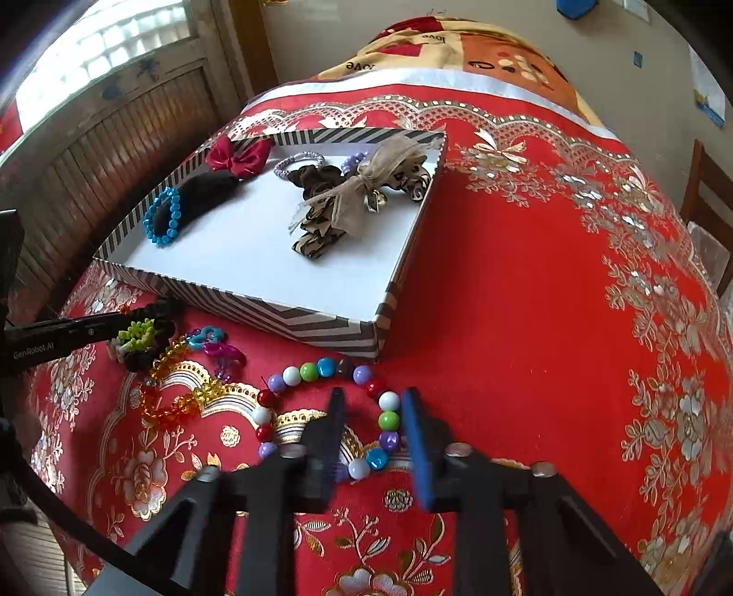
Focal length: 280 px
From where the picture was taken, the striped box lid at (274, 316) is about 13.0 cm away.
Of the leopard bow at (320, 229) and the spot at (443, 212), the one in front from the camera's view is the leopard bow at (320, 229).
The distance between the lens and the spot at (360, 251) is 18.3 cm.
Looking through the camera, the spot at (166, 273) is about 20.3 cm away.
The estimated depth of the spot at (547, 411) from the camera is 11.7 cm.
